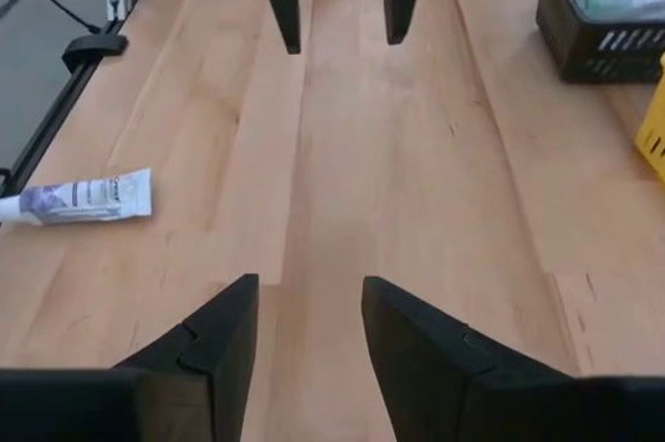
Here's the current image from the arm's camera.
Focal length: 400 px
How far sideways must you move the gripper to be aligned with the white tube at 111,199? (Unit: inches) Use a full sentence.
The sideways correction needed to align the end effector with the white tube at 111,199 is 4.6 in left.

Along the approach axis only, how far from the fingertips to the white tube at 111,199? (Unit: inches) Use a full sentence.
The fingertips would come level with the white tube at 111,199 after a forward move of 5.8 in.

